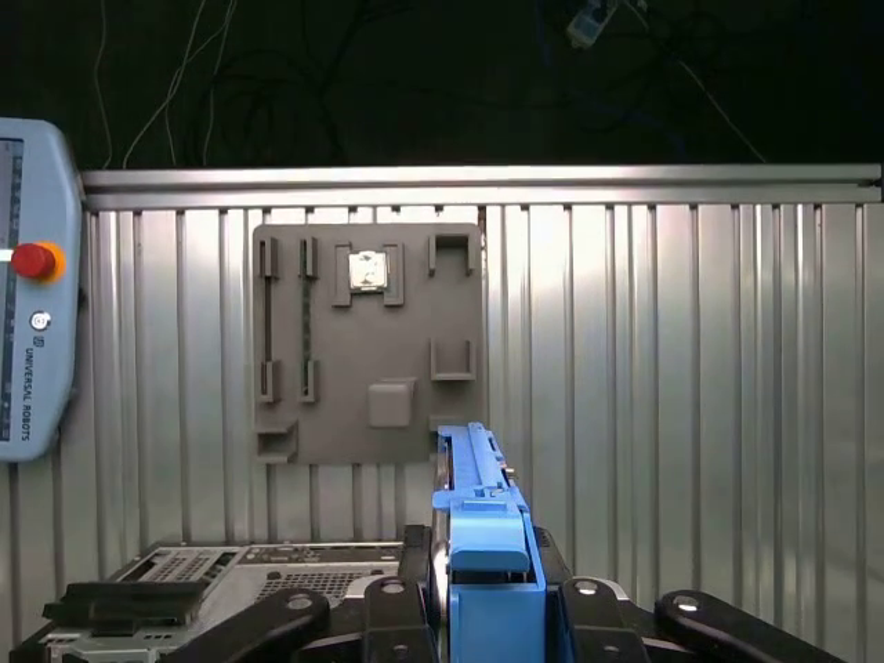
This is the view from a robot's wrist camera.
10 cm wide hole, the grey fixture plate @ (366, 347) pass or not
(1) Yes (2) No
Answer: (2) No
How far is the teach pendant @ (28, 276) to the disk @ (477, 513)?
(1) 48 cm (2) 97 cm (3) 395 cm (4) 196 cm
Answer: (1) 48 cm
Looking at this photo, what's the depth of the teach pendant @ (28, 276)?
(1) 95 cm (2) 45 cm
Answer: (2) 45 cm
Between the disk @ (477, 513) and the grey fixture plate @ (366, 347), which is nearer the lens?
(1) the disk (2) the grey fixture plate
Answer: (1) the disk
